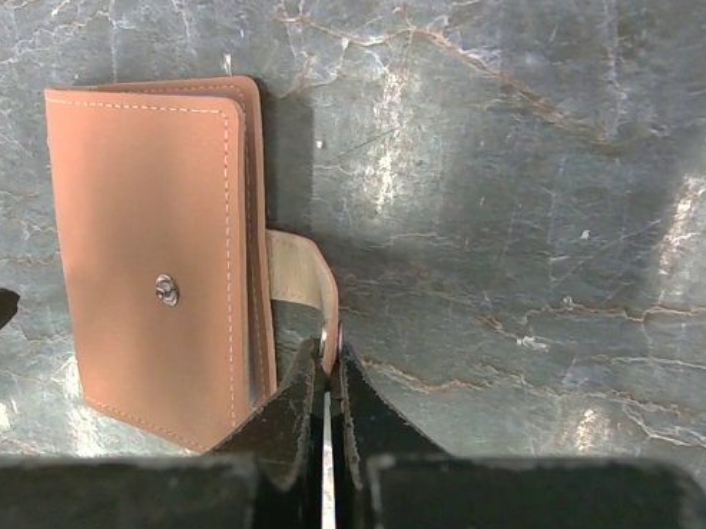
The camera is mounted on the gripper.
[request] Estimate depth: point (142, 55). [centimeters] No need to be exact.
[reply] 16 cm, roughly.
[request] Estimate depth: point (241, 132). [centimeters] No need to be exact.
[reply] 13 cm, roughly.
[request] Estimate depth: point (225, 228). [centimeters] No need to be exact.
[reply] 14 cm, roughly.
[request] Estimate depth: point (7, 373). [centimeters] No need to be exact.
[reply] 24 cm, roughly.
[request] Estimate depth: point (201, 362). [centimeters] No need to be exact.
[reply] 16 cm, roughly.
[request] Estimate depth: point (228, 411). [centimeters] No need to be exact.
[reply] 16 cm, roughly.
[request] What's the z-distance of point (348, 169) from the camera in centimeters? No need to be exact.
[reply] 15 cm, roughly.
